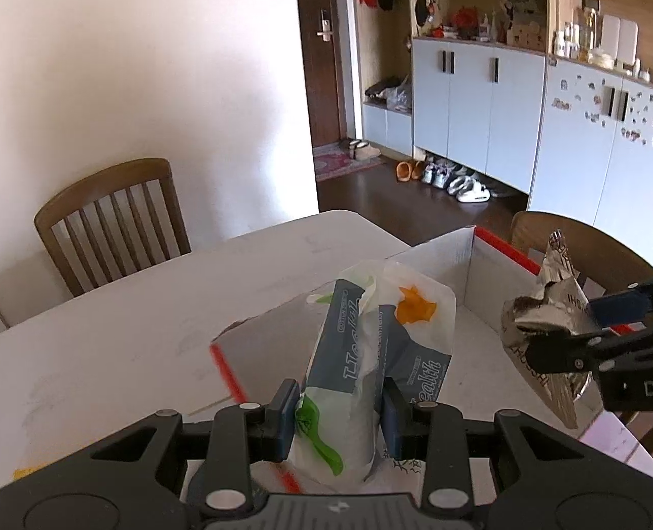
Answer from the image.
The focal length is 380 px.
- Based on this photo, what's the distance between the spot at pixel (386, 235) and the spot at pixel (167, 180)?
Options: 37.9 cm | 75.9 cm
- 75.9 cm
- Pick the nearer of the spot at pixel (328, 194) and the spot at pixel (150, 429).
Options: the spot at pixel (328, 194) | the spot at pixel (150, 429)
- the spot at pixel (150, 429)
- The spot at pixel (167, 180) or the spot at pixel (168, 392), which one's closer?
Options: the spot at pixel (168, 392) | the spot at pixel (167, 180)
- the spot at pixel (168, 392)
